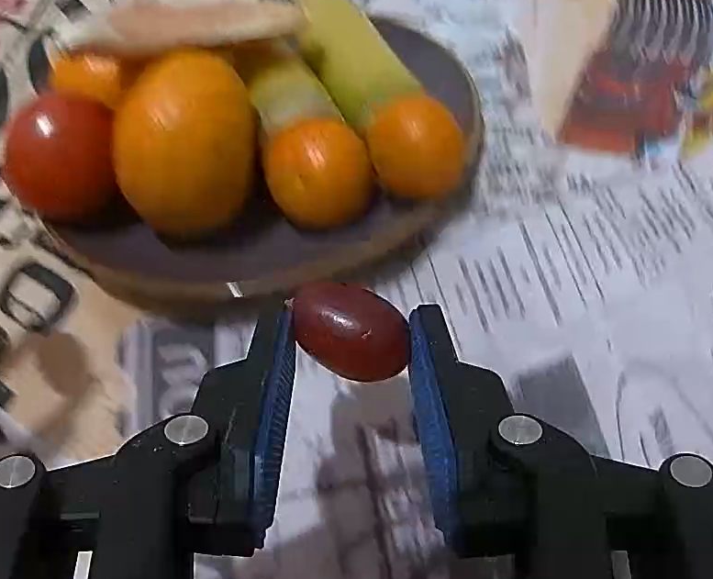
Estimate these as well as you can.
What is the depth value of the red tomato at (60, 155)? A rough figure will do. Tell me briefly. -> Its depth is about 17 cm.
what is distance of the point at (29, 311) to the camera
A rough figure will do. Tell me briefly. -> Maybe 20 cm.
I'm wondering how far the red tomato at (60, 155) is from the point at (655, 47). A rough figure will do. Tell me briefly. -> I'd say 27 cm.
How far away from the viewer does the point at (659, 70) sit? A rough figure will do. Tell me briefly. -> About 23 cm.
Tell me the distance from the camera to the point at (307, 305). A rough figure will do. Tell me briefly. -> 12 cm or so.
What distance separates the point at (262, 204) from the camera? A rough figure will do. Tell me briefly. -> 21 cm or so.
Does the gap between the lens and the point at (516, 473) exceed 20 cm? Write 1 for yes and 0 for no. -> 0
Judging from the image, how far is the point at (516, 473) from the point at (307, 305)? A rough figure will do. Tell me briefly. -> Around 6 cm, point to point.
